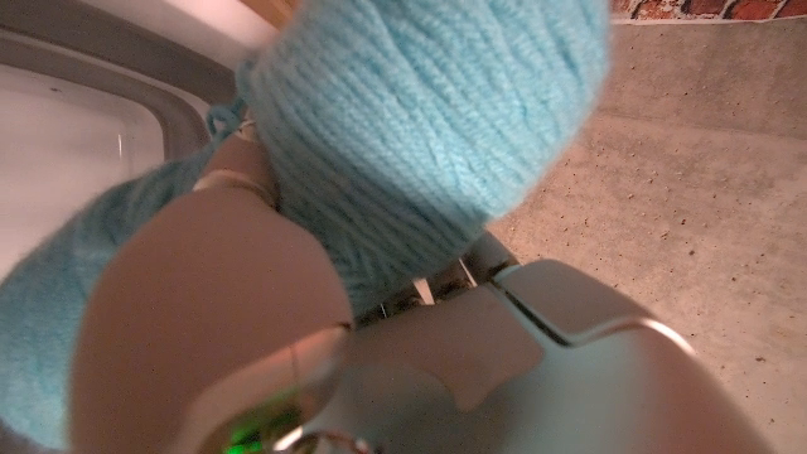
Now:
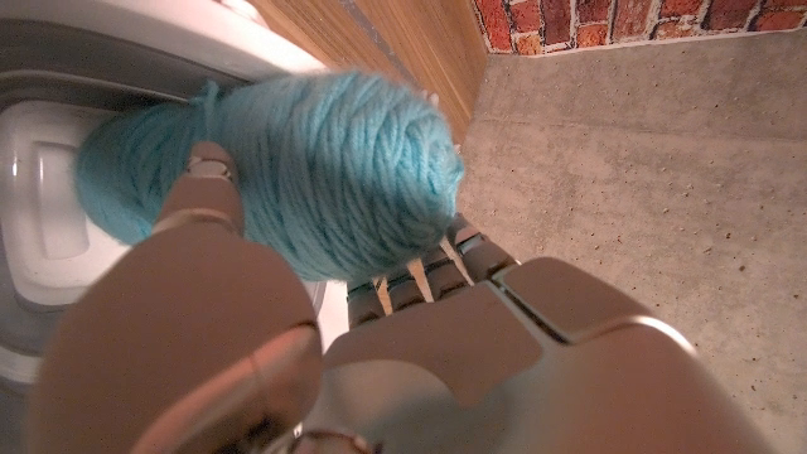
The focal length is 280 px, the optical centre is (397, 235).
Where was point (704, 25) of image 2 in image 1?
[684, 8]
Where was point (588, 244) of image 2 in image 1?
[557, 226]
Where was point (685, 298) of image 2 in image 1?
[640, 279]
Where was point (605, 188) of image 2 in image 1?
[577, 171]
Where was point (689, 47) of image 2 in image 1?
[667, 30]
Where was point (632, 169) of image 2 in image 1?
[603, 153]
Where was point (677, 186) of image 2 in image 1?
[643, 172]
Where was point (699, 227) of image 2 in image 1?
[658, 213]
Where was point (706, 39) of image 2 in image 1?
[684, 23]
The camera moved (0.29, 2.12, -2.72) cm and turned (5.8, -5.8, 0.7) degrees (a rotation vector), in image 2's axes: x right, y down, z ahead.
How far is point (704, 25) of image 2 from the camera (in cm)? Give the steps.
In image 1: (684, 8)
Lens distortion: small, but non-square pixels can throw off triangulation
Estimated depth ~ 53.7 cm
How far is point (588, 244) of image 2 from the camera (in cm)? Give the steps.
In image 1: (557, 226)
Lens distortion: small
Corrected for the turn = (557, 226) rotated by (-5.8, 5.8, -0.7) degrees = (597, 252)
Shift in x = 597 - 588 = 9 px, too small to triangulate
Estimated depth ~ 61.4 cm
